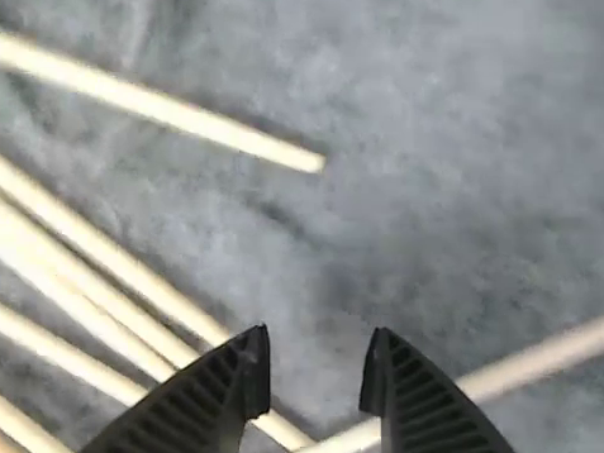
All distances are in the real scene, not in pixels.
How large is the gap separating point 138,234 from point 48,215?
0.022 meters

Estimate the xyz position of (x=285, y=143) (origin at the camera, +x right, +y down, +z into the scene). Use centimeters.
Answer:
(-0.4, -2.0, 14.2)

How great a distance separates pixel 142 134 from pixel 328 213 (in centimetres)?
5.1

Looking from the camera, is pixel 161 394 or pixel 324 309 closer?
pixel 161 394

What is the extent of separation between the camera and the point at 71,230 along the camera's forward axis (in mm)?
144

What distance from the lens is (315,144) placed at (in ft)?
0.472

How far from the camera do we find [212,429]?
9.6 centimetres

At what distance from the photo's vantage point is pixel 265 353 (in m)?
0.118

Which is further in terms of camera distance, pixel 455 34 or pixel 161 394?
pixel 455 34

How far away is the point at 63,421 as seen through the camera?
15.2cm

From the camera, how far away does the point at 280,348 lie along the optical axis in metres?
0.149

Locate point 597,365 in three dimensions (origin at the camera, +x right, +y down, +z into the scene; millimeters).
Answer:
(76, 36, 148)

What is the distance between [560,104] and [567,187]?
0.020 m

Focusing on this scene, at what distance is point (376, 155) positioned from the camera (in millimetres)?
144

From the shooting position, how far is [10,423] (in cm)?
15.1

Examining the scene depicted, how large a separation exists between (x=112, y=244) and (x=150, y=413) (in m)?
0.060

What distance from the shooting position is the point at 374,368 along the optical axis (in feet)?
0.375

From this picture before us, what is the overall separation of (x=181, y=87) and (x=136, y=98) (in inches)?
0.45

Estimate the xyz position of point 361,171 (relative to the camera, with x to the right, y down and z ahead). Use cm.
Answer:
(1.5, -1.4, 14.4)
